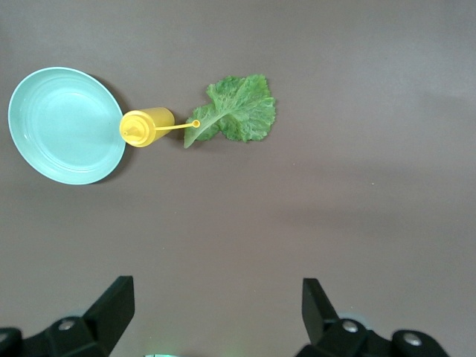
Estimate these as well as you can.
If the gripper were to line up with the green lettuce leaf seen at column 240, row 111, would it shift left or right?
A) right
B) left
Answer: A) right
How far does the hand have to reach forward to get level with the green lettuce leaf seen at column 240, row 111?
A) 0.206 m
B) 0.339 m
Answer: B) 0.339 m
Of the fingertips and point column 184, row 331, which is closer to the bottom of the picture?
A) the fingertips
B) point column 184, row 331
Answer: B) point column 184, row 331
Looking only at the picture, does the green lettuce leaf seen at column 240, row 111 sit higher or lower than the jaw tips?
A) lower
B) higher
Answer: B) higher
